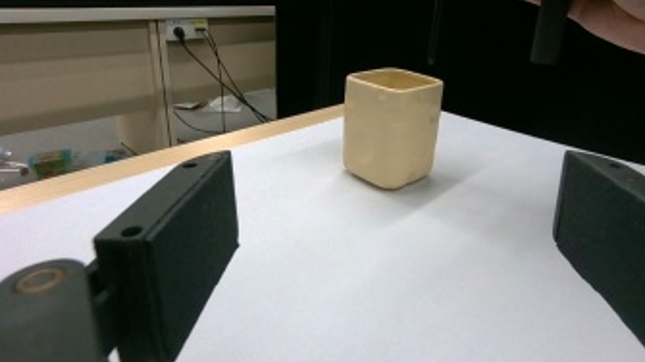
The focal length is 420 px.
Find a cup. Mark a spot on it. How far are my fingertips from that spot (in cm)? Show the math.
Where the fingertips would meet: pixel (401, 168), depth ≈ 11.2 cm
Cup: pixel (391, 128), depth ≈ 40.6 cm
Ahead = object depth - fingertip depth = 40.6 - 11.2 = 29.4 cm
Right of the fingertips ≈ 1.8 cm
Down from the fingertips ≈ -2.1 cm
Straight-line distance = √(ahead² + right² + down²) = √(29.4² + 1.8² + (-2.1)²) = 29.5 cm
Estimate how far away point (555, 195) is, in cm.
45.7
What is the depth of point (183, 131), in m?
2.027
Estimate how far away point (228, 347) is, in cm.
24.3
